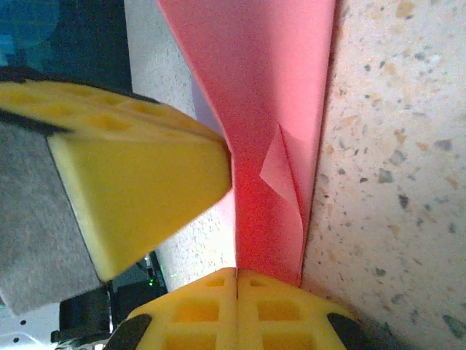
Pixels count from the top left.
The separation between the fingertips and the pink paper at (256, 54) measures 2.7 inches.
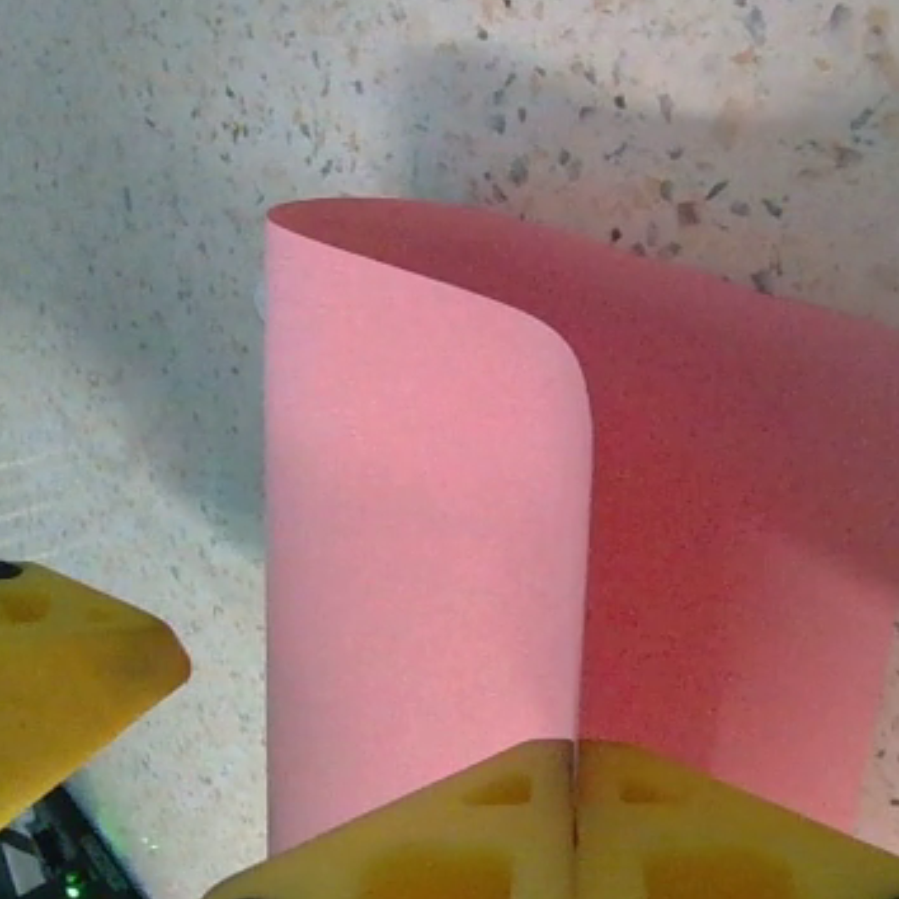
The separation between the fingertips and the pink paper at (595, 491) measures 1.1 inches.
